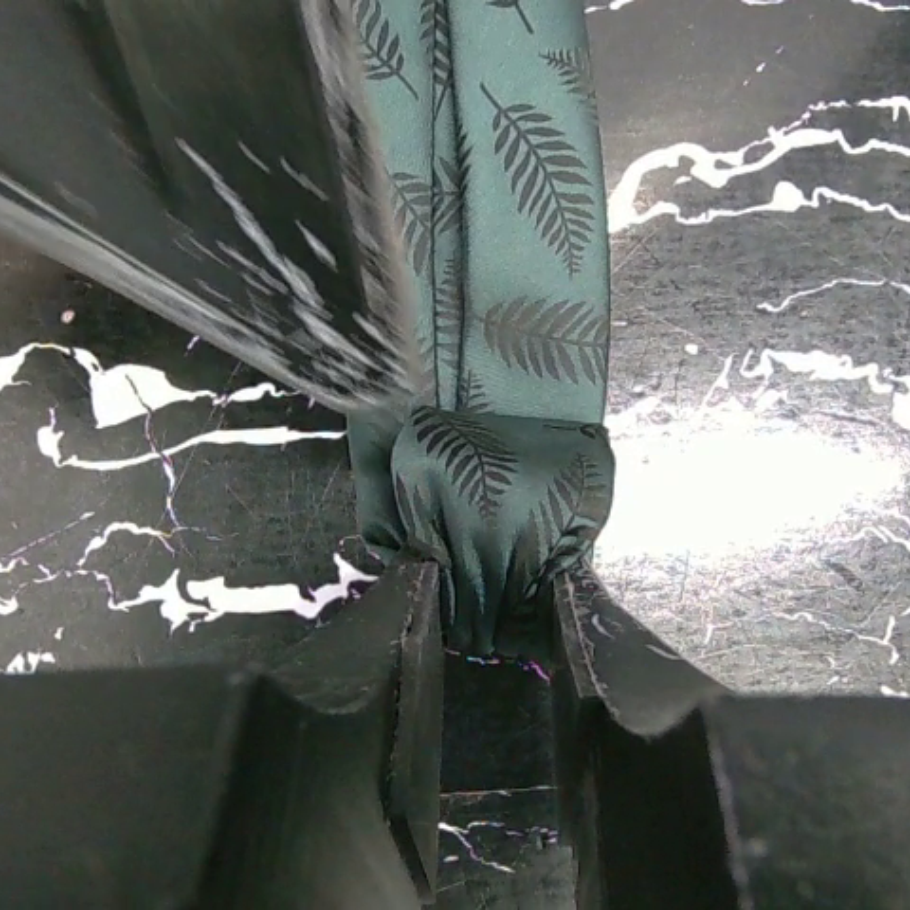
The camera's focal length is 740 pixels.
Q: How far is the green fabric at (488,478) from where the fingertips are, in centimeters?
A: 2.6
